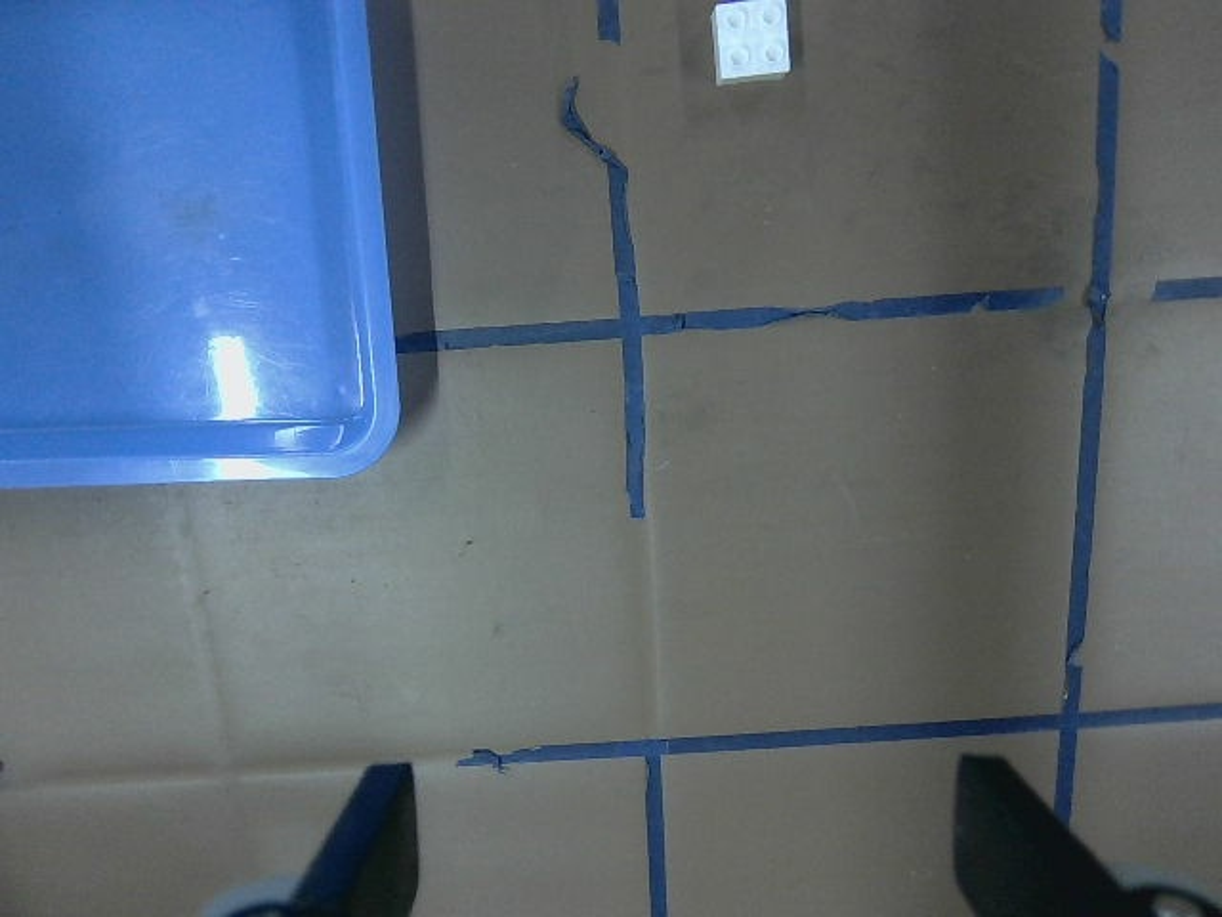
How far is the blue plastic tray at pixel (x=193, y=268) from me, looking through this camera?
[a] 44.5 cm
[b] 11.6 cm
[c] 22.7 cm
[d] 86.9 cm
[a] 44.5 cm
